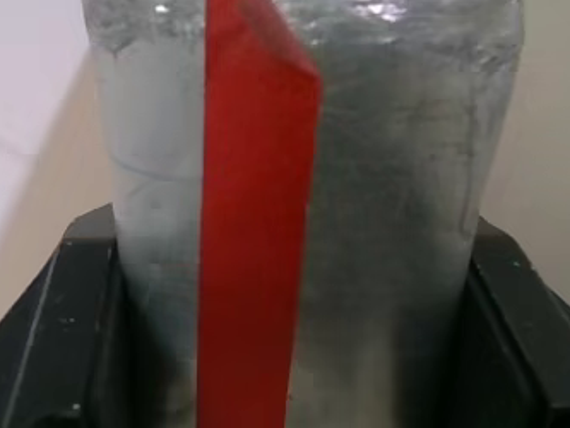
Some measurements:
Q: What's the depth to the spot at pixel (55, 257)? [inches] No need to be exact.
A: Roughly 3 in from the viewpoint.
Q: Any idea how far the spot at pixel (356, 334) is from the spot at pixel (136, 415)? [inches] No need to be exact.
A: 1 in or so.
Q: Length of the straight line joining the spot at pixel (264, 315) and the spot at pixel (55, 257)? [inches] No need to be exact.
A: 1 in or so.
Q: Say the depth of the spot at pixel (136, 415). [inches] No need to be exact.
A: 3 in or so.
Q: i need the depth for the spot at pixel (356, 334)
[inches] No need to be exact.
A: It's roughly 3 in from the lens.
